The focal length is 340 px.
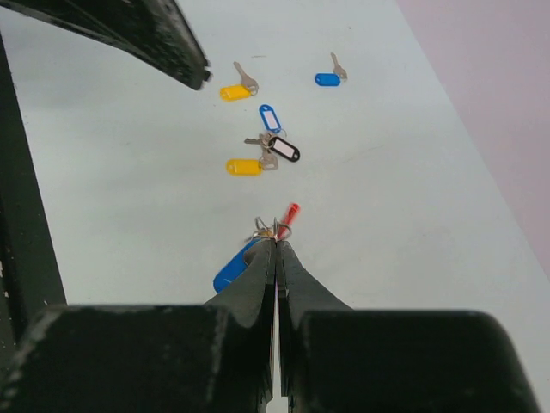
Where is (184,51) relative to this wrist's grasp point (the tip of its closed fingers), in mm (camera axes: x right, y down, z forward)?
(-29, -67, -43)

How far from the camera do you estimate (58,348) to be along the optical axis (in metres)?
0.032

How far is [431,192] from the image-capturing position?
0.550 m

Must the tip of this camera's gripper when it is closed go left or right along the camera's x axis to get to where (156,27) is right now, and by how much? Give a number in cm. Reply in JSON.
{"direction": "left", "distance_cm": 3.6}

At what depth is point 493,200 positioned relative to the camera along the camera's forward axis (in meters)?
0.601

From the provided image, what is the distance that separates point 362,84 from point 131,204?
423 mm

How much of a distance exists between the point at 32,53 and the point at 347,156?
419 millimetres

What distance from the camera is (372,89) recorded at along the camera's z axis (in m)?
0.582

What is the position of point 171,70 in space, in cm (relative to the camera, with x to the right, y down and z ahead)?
(-3.7, -4.7, 11.4)

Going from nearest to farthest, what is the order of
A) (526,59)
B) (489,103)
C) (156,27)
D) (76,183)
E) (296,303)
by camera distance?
1. (296,303)
2. (156,27)
3. (76,183)
4. (526,59)
5. (489,103)

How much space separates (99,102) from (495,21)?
0.628m

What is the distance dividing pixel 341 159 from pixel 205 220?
227mm

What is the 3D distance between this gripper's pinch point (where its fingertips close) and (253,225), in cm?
26.5

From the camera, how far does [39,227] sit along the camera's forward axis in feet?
1.090

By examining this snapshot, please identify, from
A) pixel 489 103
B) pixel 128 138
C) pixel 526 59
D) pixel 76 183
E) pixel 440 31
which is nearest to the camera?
pixel 76 183

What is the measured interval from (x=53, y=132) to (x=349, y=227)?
374mm

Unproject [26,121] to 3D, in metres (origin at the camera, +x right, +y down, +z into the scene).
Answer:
(-0.271, -0.093, 0.356)

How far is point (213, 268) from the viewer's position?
14.88 inches

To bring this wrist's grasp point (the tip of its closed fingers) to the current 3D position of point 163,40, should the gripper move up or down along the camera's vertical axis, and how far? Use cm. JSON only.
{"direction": "up", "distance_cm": 7.0}

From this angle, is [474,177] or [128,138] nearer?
[128,138]

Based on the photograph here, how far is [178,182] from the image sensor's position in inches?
15.58

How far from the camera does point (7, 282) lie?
0.999 ft

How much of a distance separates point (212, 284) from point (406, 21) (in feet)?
2.184

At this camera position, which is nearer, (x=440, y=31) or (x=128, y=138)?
(x=128, y=138)

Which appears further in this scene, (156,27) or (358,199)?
(358,199)

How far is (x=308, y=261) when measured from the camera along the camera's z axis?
424mm

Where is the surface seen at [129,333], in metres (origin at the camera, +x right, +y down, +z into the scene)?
(-0.015, 0.012, 0.033)
